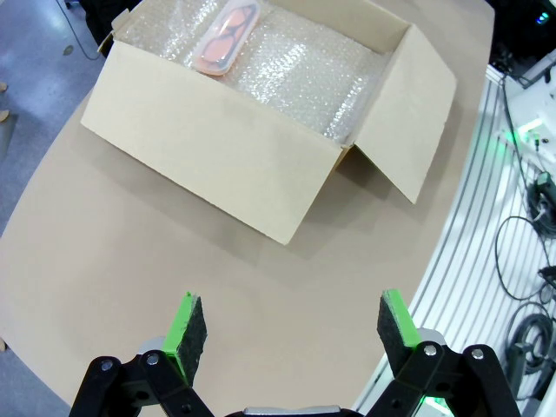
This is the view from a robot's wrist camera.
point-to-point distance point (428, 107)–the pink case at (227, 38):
31.4 centimetres
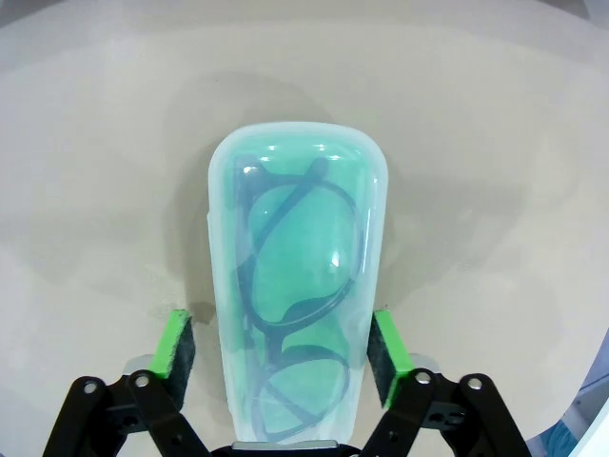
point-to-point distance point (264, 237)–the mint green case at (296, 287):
2.3 centimetres
